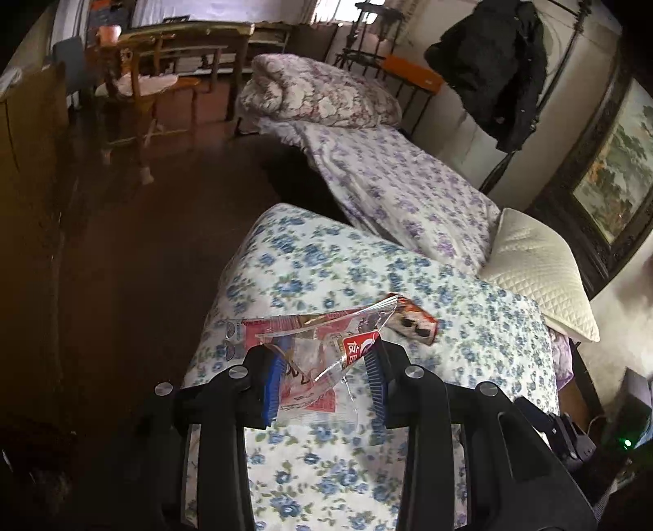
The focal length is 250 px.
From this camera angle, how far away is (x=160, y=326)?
62.5cm

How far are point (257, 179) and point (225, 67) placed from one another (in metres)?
2.382

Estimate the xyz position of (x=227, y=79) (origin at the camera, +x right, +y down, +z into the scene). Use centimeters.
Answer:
(-115.5, -212.4, 220.0)

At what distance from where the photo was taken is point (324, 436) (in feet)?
0.512

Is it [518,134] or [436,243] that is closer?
[436,243]

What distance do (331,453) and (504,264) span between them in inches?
27.22

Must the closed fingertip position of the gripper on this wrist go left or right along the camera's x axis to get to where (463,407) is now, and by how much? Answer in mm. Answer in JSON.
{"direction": "right", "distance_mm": 44}

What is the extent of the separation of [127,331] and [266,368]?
78.8cm

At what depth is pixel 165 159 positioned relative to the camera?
107.4 centimetres

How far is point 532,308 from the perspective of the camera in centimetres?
33.5

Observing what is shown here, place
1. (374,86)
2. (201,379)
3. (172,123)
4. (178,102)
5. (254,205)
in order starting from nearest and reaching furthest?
1. (201,379)
2. (254,205)
3. (374,86)
4. (172,123)
5. (178,102)

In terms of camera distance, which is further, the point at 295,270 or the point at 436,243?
the point at 436,243

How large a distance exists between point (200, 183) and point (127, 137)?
0.569 meters

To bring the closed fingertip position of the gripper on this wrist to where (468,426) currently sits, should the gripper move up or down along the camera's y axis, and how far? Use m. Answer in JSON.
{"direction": "down", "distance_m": 0.017}

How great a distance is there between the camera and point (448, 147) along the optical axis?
129.7 centimetres

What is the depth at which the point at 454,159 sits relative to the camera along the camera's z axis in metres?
1.303

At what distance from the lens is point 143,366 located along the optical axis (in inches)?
21.10

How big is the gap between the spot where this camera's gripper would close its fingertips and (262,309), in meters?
0.095

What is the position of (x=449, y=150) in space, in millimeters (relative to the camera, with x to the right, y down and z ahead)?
(746, -675, 1298)

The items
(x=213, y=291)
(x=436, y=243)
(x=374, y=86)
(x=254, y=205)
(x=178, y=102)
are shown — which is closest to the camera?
(x=436, y=243)

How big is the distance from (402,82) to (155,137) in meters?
1.636

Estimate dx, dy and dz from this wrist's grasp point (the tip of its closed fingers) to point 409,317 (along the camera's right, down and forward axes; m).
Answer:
(0.077, 0.017, 0.090)

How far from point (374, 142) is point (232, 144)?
2.700ft

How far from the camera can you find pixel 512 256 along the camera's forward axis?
2.020 ft

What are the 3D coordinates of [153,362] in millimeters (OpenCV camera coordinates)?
(-499, 291, 553)

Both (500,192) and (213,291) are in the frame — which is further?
(500,192)

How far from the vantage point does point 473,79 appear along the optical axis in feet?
1.953
